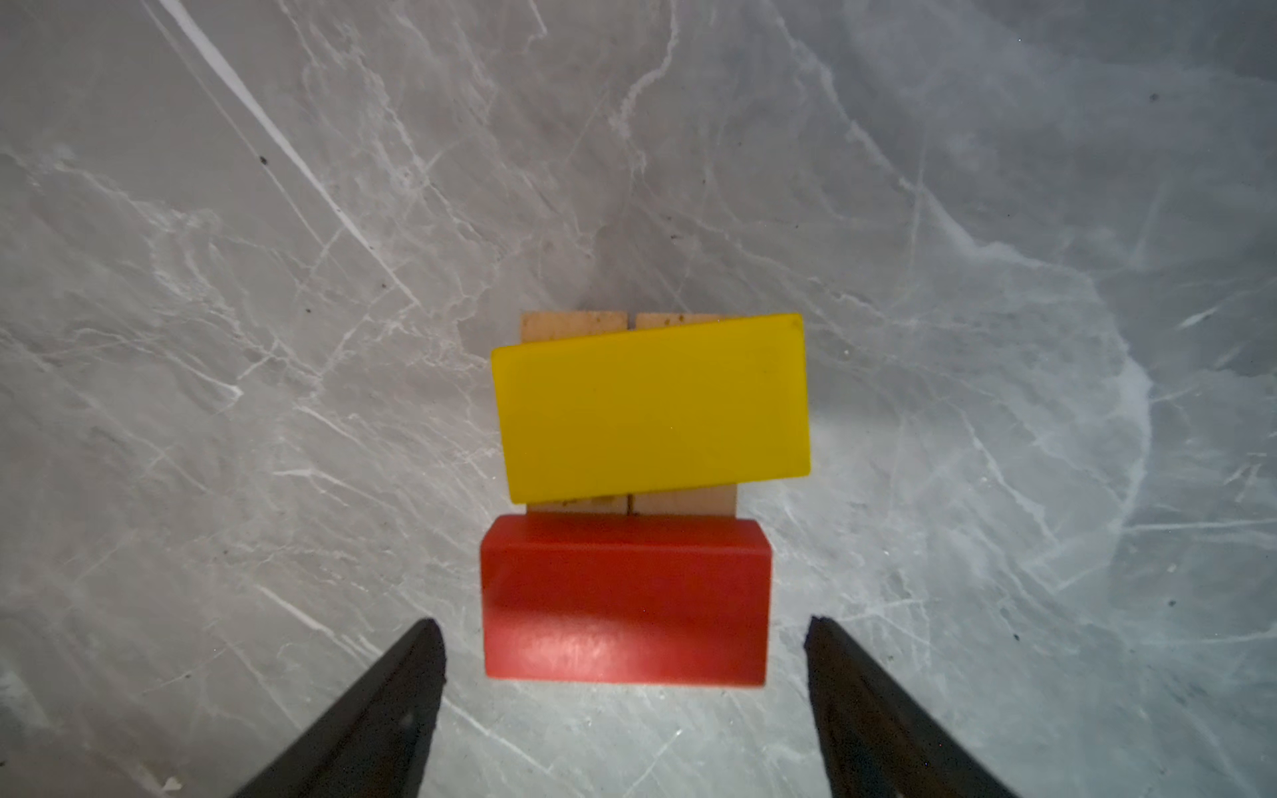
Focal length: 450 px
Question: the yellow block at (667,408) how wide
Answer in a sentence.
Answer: For the yellow block at (667,408), the width is 29 mm.

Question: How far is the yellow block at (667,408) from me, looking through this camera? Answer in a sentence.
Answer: The distance between the lens and the yellow block at (667,408) is 86 mm.

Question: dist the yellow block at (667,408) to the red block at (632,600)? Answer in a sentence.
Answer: Between the yellow block at (667,408) and the red block at (632,600), the distance is 38 mm.

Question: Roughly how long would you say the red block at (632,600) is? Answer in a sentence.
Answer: The longest measurement of the red block at (632,600) is around 59 mm.

